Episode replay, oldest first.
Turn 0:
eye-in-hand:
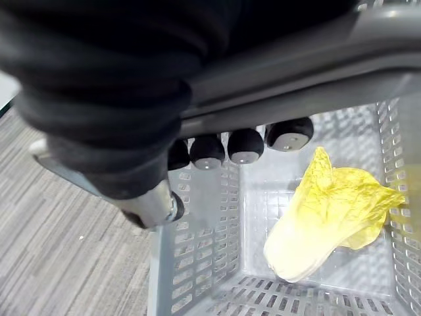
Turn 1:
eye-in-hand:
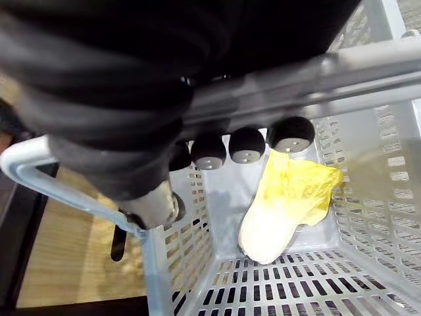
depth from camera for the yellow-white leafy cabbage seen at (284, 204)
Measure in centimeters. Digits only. 29.2
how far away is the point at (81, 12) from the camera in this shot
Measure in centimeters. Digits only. 3.4
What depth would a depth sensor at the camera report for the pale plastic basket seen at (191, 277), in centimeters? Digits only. 25.2
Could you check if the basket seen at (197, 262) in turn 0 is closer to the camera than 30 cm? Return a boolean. true
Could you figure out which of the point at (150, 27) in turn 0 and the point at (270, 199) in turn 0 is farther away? point at (270, 199) in turn 0
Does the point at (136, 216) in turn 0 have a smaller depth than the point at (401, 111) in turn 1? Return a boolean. true
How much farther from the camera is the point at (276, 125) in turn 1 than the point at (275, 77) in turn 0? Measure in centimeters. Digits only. 2.9
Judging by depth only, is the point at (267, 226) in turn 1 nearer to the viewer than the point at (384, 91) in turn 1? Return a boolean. false
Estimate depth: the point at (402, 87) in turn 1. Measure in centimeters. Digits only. 7.2
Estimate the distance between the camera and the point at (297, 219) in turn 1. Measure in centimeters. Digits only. 29.0
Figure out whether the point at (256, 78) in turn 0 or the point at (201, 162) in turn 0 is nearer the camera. point at (256, 78) in turn 0
